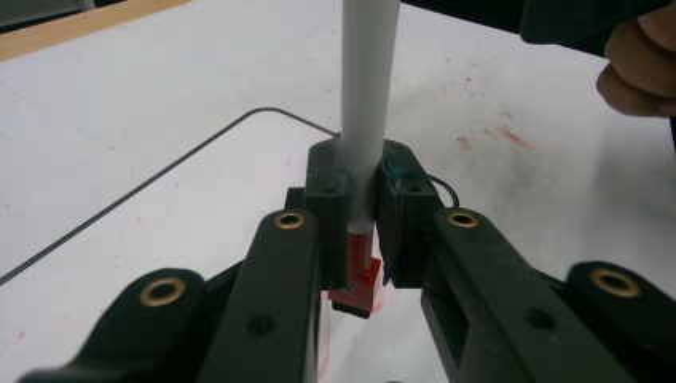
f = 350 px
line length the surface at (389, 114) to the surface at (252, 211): 0.144 metres
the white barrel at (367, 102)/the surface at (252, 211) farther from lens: the surface at (252, 211)
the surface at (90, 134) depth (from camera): 0.228 metres
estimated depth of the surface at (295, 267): 0.063 metres
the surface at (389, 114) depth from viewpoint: 0.279 metres
